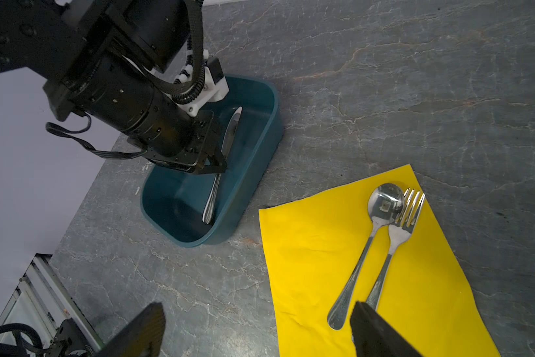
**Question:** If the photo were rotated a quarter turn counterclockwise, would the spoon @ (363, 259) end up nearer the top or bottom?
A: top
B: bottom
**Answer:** A

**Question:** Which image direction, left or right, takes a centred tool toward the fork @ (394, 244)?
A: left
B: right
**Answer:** B

